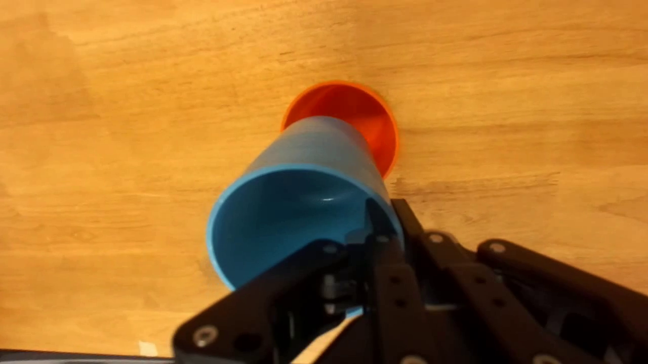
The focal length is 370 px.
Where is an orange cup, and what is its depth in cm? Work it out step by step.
Pixel: (342, 100)
Edges: (297, 96), (398, 143)
Apparent size = √((398 - 297)² + (143 - 96)²) = 111 px
Physical size ≈ 8.9 cm
Distance = focal length · physical size / apparent size = 370 · 8.9 / 111 = 29.7 cm
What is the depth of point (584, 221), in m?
0.311
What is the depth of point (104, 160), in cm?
38.2
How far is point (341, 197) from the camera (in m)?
0.237
